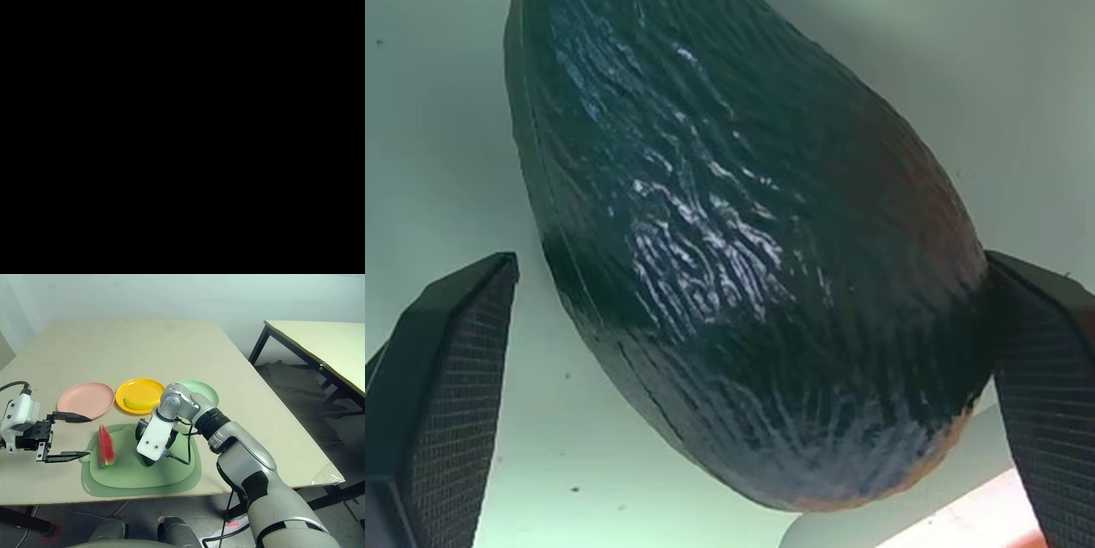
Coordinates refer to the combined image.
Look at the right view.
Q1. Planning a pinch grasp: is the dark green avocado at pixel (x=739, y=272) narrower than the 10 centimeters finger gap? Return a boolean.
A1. true

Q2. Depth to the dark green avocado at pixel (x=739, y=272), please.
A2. approx. 3.8 inches

